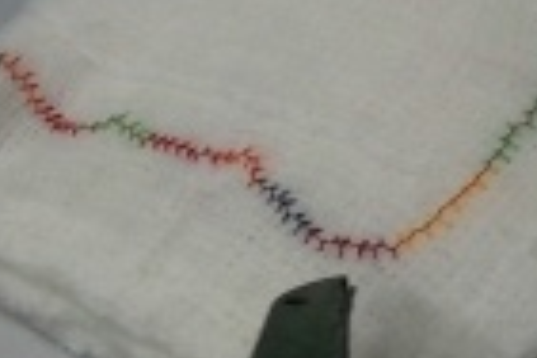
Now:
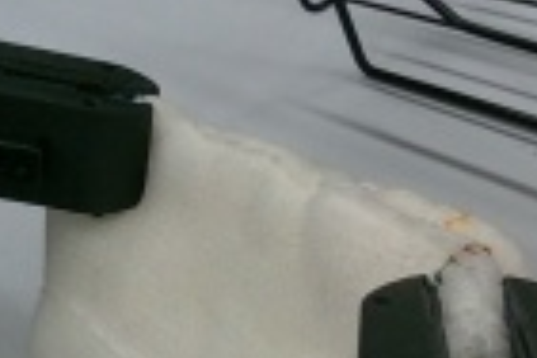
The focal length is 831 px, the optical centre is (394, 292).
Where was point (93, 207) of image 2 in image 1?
moved
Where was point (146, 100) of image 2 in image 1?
moved
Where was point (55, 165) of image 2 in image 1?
moved
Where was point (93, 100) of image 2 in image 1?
moved
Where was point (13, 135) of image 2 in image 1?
moved
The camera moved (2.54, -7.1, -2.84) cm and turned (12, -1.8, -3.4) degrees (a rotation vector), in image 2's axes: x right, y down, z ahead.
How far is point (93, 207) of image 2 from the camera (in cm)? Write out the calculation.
Same point in image 1: it moved, so can't triangulate
Estimated depth ≈ 16.6 cm
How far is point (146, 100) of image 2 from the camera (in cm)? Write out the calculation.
Same point in image 1: it moved, so can't triangulate
Estimated depth ≈ 16.9 cm
